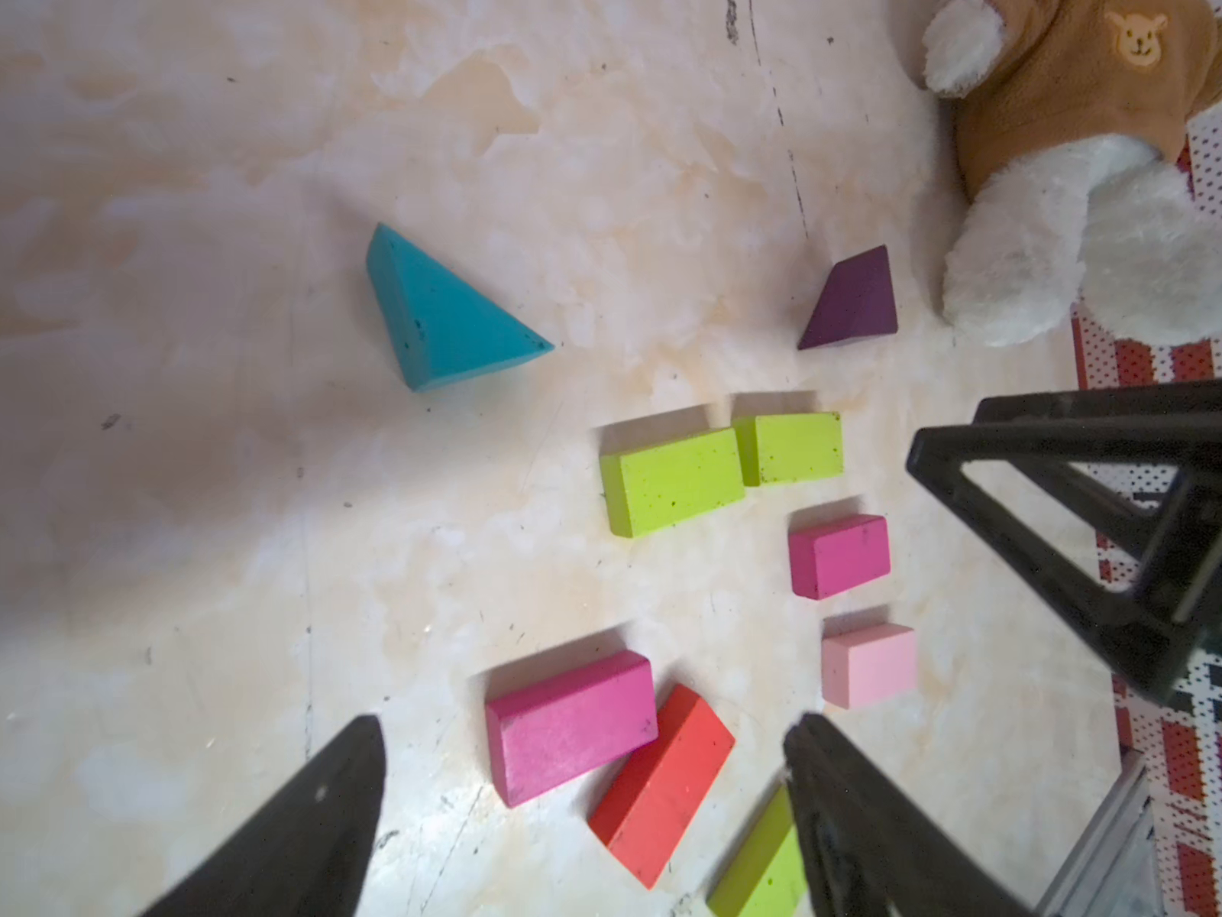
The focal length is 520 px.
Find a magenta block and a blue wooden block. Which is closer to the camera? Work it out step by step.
Magenta block: at (574, 720), depth ≈ 17.6 cm
Blue wooden block: at (457, 338), depth ≈ 14.4 cm
Depths: 14.4 < 17.6
Closer: blue wooden block
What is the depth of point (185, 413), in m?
0.137
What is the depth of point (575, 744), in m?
0.176
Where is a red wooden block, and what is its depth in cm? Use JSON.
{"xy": [641, 819], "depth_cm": 19.0}
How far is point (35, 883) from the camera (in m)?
0.120
